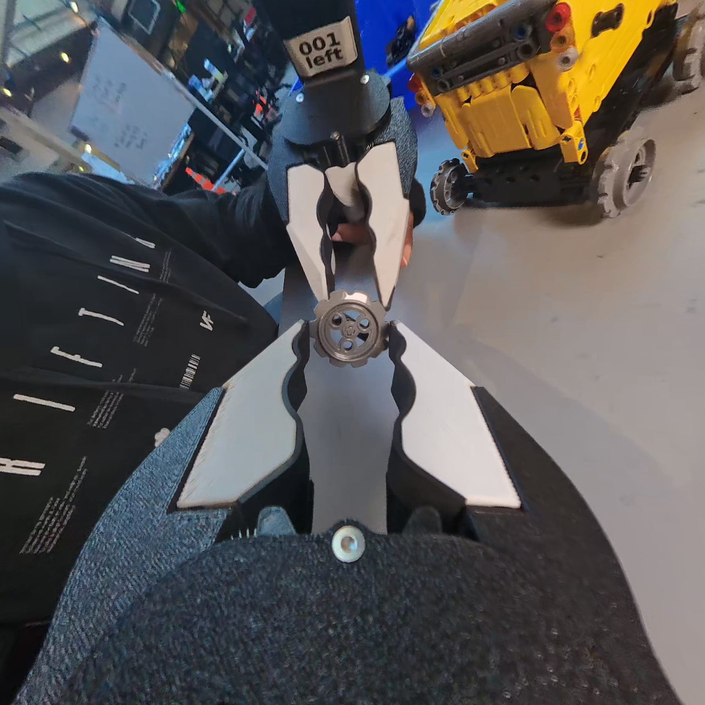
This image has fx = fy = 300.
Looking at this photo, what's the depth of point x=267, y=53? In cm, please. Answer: 442.4
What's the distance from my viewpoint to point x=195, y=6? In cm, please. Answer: 420.9
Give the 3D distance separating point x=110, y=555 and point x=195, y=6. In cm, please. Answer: 683.5
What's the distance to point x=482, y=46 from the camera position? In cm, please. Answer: 14.2
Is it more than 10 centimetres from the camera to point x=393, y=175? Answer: yes
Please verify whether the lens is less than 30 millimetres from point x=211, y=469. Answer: no
